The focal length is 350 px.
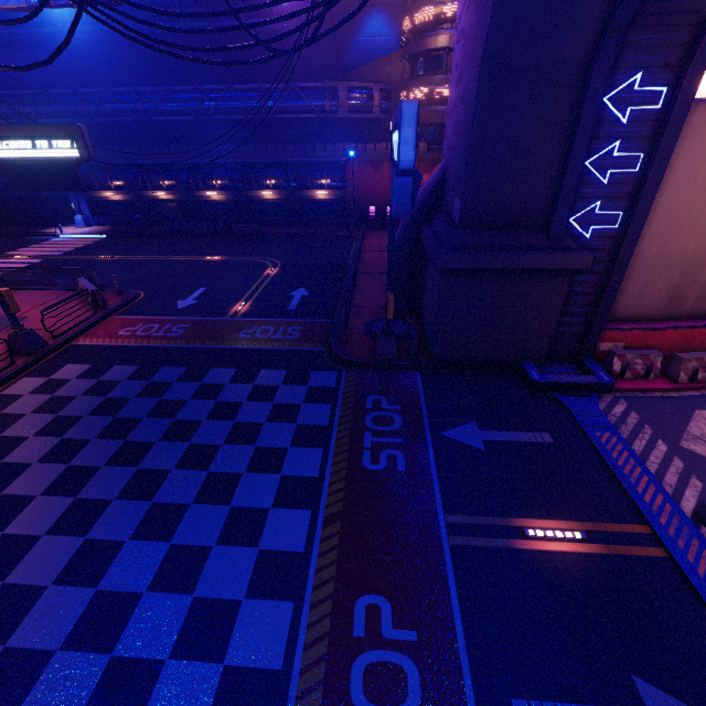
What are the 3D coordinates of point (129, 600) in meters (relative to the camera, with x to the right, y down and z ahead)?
(-3.97, 4.40, 6.27)

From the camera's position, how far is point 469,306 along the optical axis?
11359 mm

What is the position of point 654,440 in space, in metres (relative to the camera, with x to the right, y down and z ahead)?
(8.06, 2.34, 9.43)

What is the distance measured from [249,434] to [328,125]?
3124 centimetres

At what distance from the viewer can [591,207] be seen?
1002 centimetres

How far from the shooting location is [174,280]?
68.8ft

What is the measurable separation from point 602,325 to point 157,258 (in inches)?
1045

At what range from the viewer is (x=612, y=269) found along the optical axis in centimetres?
1064

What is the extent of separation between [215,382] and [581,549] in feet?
35.6

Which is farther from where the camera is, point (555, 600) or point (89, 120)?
point (89, 120)

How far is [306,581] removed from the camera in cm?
650

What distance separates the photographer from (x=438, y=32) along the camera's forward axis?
26.3m

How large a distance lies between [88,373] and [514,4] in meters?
16.1

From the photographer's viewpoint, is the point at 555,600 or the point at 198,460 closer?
the point at 555,600

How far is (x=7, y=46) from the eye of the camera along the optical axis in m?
31.2

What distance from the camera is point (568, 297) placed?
11367mm

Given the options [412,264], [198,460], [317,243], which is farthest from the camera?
[317,243]

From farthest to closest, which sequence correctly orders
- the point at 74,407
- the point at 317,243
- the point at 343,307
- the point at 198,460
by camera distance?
the point at 317,243 → the point at 343,307 → the point at 74,407 → the point at 198,460

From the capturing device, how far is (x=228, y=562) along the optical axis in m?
6.83

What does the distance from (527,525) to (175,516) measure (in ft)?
24.7

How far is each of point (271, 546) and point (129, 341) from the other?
1152 centimetres

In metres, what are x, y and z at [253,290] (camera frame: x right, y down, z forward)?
(-5.48, -3.42, 19.39)

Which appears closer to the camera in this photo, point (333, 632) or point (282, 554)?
point (333, 632)
